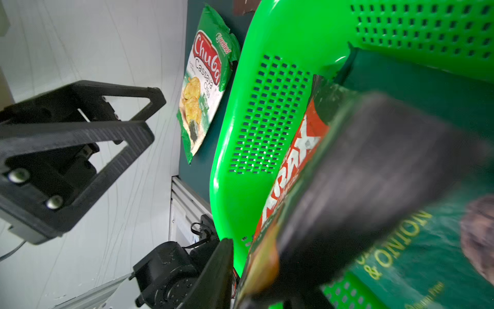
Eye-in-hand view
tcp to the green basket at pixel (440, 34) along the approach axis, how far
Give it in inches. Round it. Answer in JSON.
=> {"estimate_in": 3}
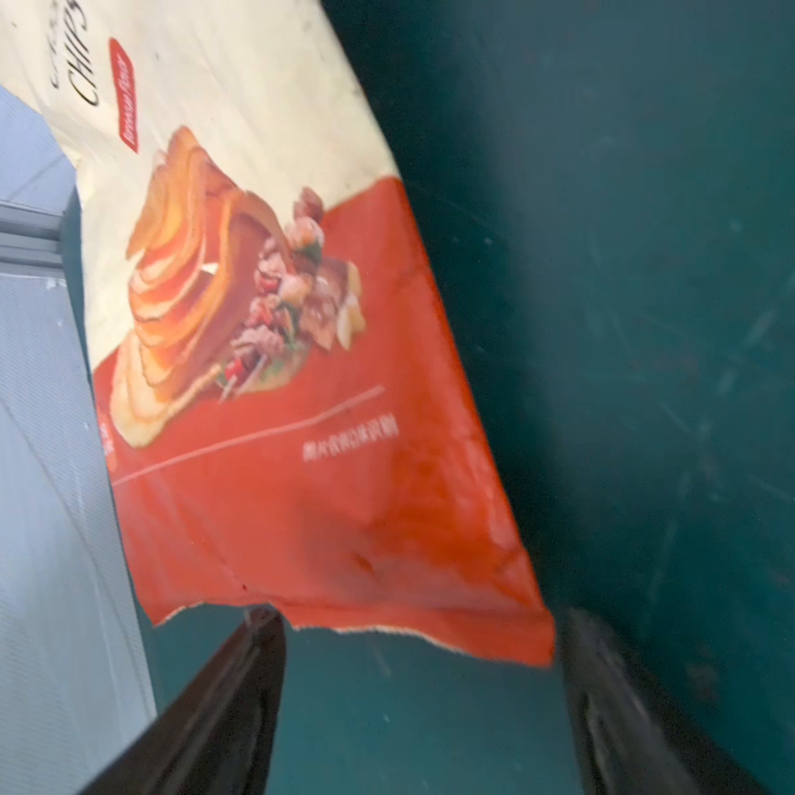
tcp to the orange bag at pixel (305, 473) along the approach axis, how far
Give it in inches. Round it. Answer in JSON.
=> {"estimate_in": 1}
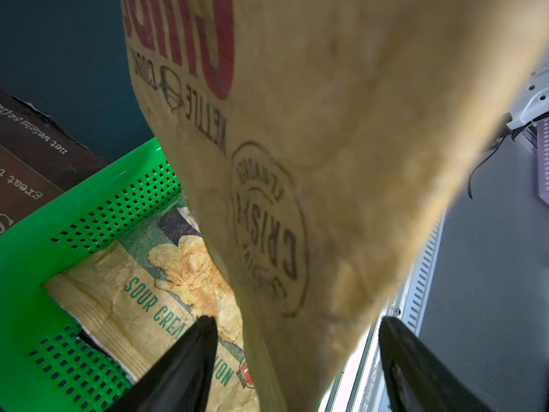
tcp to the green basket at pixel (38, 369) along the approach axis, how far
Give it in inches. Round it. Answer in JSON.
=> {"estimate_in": 1}
